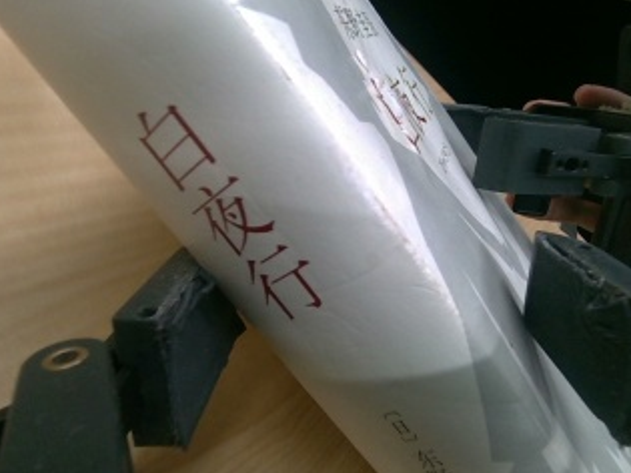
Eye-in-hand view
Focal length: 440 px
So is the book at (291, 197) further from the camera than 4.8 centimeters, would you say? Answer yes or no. yes
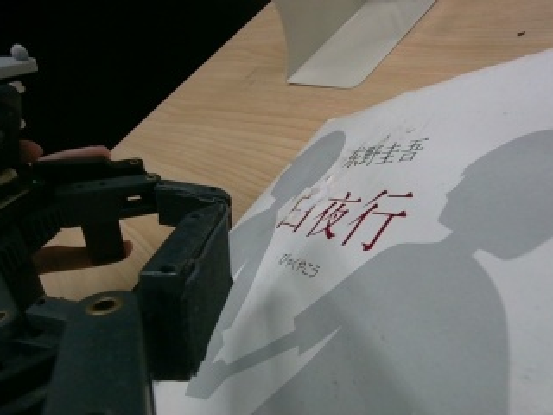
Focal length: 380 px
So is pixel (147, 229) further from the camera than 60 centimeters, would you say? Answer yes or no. no
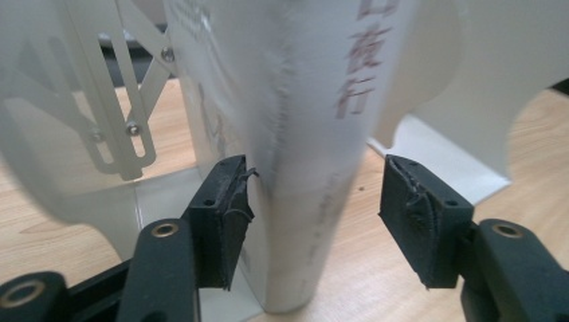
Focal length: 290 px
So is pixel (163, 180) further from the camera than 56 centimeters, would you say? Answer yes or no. no
